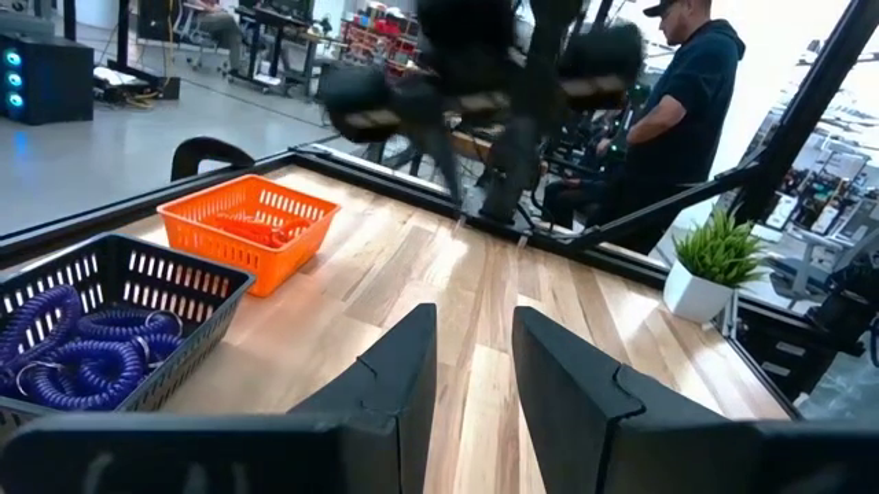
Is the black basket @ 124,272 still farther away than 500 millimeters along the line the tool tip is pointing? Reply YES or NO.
NO
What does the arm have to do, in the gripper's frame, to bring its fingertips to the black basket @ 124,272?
The gripper should go 0.250 meters to the left, 0.072 meters down and 0.208 meters forward.
